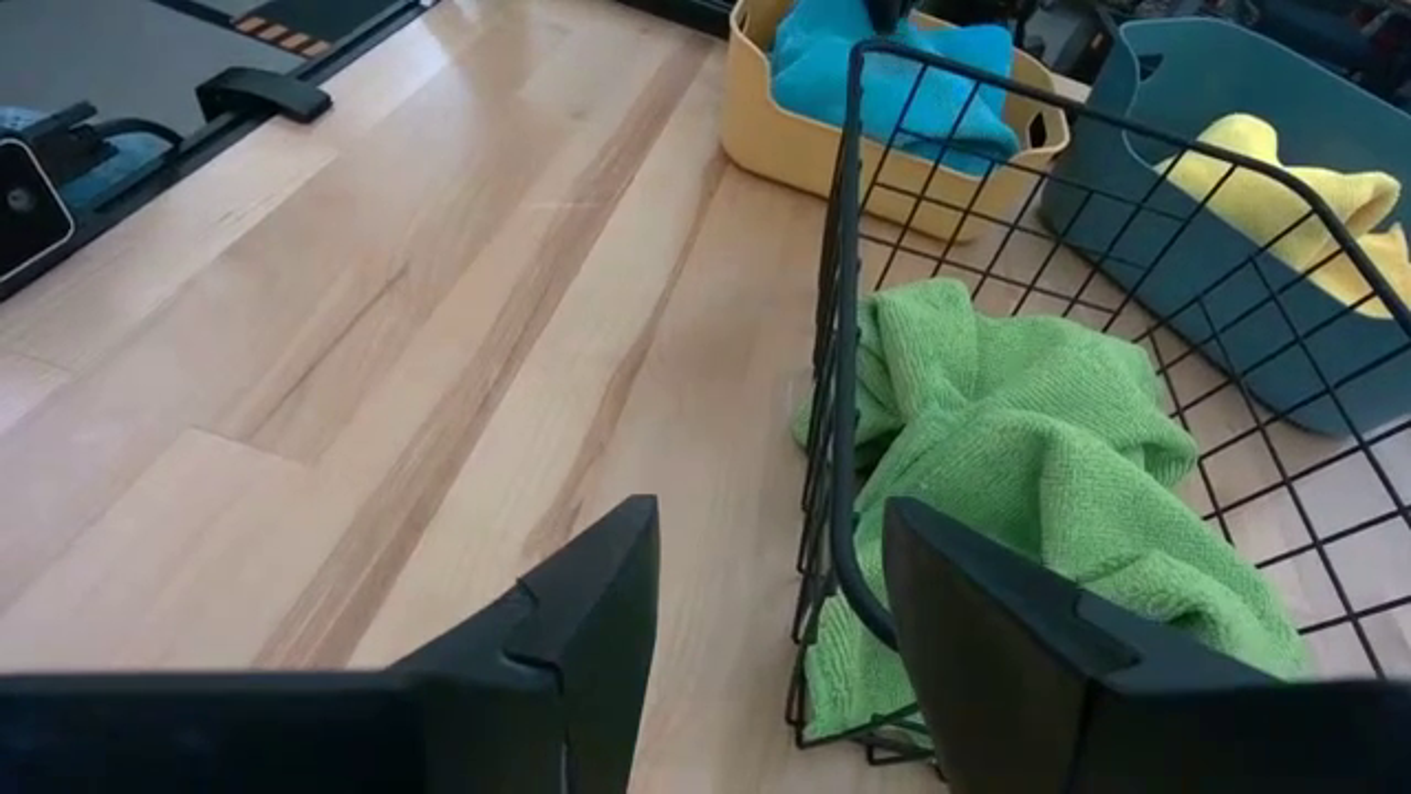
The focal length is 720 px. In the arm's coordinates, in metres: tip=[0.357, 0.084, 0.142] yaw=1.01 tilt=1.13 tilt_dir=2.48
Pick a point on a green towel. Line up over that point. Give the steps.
Green towel: at (1041, 451)
Going straight down, the gripper lands at: (647, 787)
Gap right in the picture ≈ 0.113 m
Gap up in the picture ≈ 0.087 m
Picture right, in the arm's axes = (cos(yaw), sin(yaw)) = (cos(1.01), sin(1.01)) = (0.532, 0.847)
Picture up, in the arm's axes = (-sin(yaw), cos(yaw)) = (-0.847, 0.532)
Move = gap right × picture right + gap up × picture up = 0.113 × (0.532, 0.847) + 0.087 × (-0.847, 0.532) = (-0.014, 0.142) m
New position = tip + move = (0.357, 0.084) + (-0.014, 0.142) = (0.343, 0.226) m
Length of the move = √((-0.014)² + 0.142²) = 0.143 m
Lined up to begin with (within 0.02 m)? 0.143 ≥ 0.02, so no
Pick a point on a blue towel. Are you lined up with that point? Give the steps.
Blue towel: at (805, 45)
Going straight down, the gripper lands at: (647, 787)
Gap right in the picture ≈ 0.054 m
Gap up in the picture ≈ 0.361 m
Picture right, in the arm's axes = (cos(yaw), sin(yaw)) = (cos(1.01), sin(1.01)) = (0.532, 0.847)
Picture up, in the arm's axes = (-sin(yaw), cos(yaw)) = (-0.847, 0.532)
Move = gap right × picture right + gap up × picture up = 0.054 × (0.532, 0.847) + 0.361 × (-0.847, 0.532) = (-0.277, 0.238) m
New position = tip + move = (0.357, 0.084) + (-0.277, 0.238) = (0.080, 0.322) m
Length of the move = √((-0.277)² + 0.238²) = 0.365 m
Lined up (within 0.02 m)? 0.365 ≥ 0.02, so no
